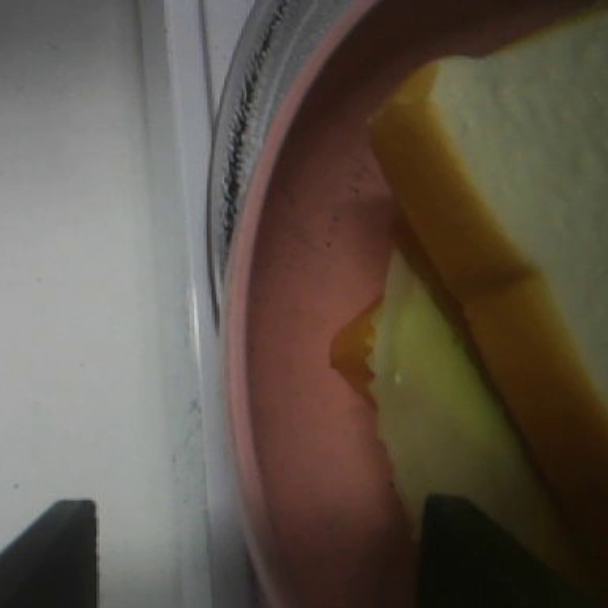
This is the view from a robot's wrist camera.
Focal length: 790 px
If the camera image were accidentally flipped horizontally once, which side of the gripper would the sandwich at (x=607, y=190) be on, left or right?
left
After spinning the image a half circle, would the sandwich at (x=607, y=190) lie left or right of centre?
left
